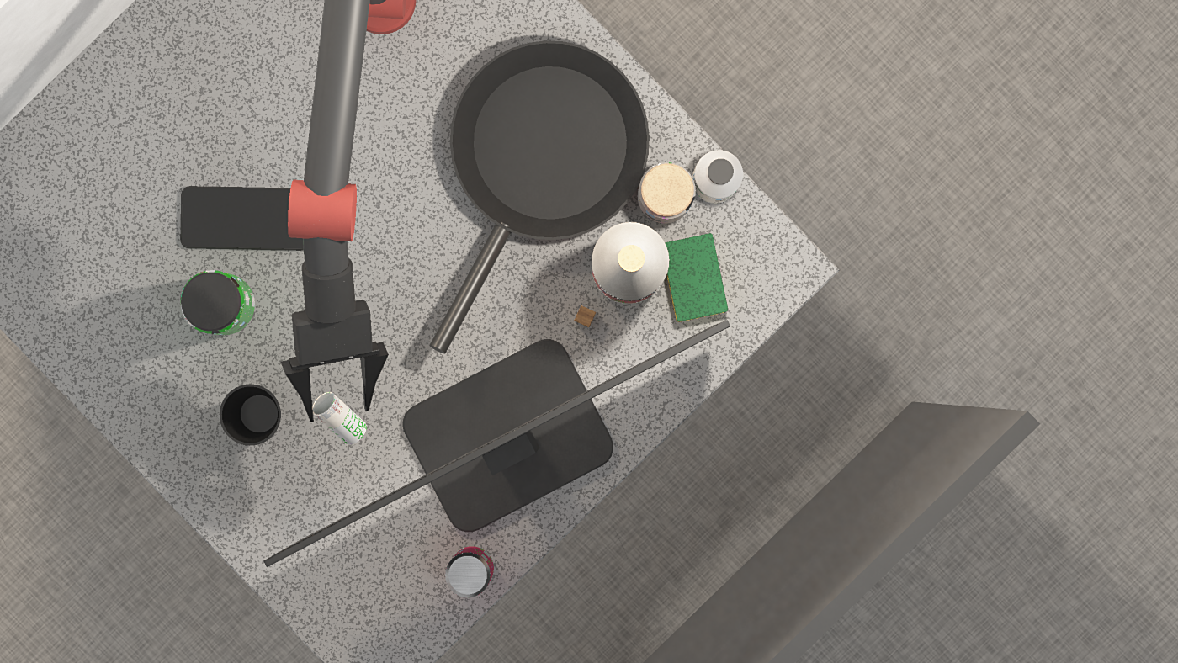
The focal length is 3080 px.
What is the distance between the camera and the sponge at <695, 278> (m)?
3.70m

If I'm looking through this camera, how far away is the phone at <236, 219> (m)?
3.73m

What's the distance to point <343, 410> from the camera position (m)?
3.53m

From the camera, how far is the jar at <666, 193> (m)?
3.61m

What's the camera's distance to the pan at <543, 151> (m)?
3.74m

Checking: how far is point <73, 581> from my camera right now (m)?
4.59m

